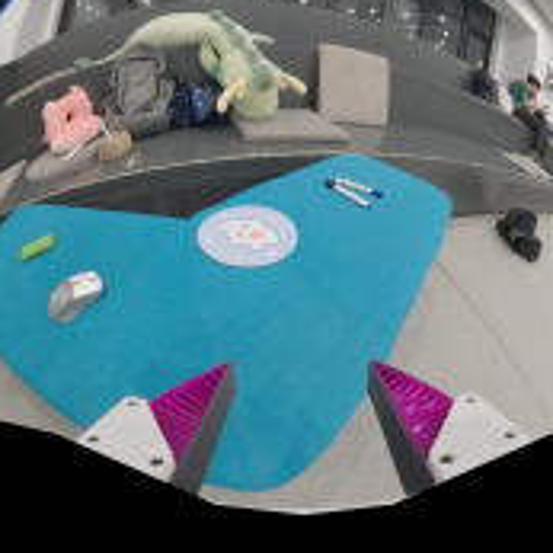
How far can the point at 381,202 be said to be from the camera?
70.1 centimetres

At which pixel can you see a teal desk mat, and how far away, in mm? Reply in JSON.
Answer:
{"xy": [266, 337], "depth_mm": 390}

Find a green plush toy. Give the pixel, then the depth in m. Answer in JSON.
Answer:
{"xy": [228, 55], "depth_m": 0.889}

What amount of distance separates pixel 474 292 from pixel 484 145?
1725mm

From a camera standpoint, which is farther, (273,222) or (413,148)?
(413,148)

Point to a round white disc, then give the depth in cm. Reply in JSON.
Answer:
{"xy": [250, 231], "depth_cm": 54.9}

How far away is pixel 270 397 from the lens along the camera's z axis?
1.069 feet

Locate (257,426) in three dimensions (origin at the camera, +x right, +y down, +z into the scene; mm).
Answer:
(-27, 179, 299)

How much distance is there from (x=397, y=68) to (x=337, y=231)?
1.513 m

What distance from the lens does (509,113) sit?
1942mm

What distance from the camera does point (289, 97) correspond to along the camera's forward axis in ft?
4.124

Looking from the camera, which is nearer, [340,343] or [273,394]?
[273,394]

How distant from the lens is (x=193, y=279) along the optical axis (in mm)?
457

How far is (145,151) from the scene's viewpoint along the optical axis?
884 millimetres

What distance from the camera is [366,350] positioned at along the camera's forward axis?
0.384 meters

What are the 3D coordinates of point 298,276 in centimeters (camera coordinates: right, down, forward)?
(3.8, 0.0, 48.1)

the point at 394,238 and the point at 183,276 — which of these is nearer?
the point at 183,276

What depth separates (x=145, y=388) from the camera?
0.316m

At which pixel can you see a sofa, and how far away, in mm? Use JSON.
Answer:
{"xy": [356, 81], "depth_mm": 1220}

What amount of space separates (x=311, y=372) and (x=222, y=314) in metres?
0.155

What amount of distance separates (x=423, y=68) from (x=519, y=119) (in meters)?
1.771

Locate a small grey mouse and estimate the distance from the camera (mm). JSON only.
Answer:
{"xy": [75, 295], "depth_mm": 369}
